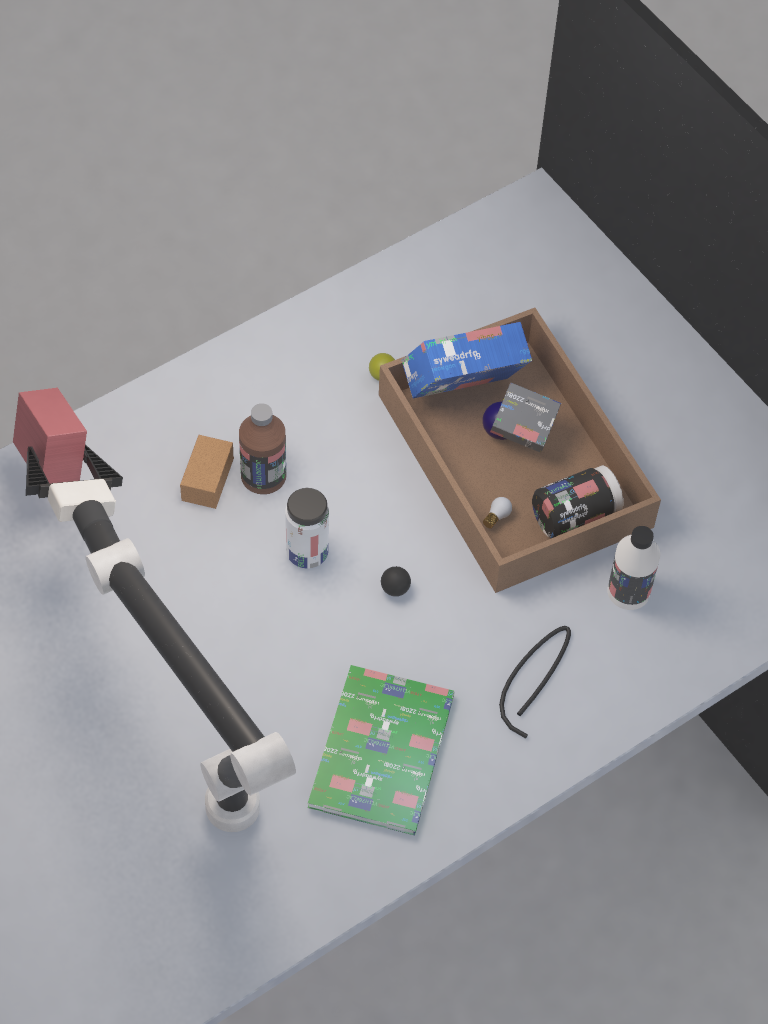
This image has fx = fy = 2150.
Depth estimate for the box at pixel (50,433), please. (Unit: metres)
2.94
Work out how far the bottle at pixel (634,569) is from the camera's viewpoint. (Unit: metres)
2.96
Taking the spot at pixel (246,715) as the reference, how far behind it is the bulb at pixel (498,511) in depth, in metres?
0.51
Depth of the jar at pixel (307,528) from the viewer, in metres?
2.97
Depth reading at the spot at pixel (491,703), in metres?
2.96
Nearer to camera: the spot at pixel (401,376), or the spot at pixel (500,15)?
spot at pixel (401,376)
